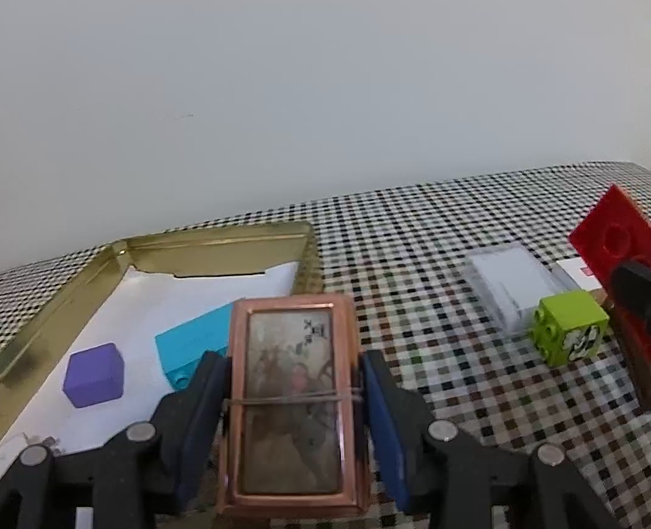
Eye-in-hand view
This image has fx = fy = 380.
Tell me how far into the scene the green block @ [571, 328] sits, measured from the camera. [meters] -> about 0.17 m
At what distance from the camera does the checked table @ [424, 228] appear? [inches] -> about 15 in
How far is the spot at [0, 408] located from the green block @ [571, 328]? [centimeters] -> about 36 cm
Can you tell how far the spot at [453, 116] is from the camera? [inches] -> about 18 in
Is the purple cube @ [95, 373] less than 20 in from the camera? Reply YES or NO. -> YES
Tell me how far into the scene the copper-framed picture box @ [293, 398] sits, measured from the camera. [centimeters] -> about 10 cm
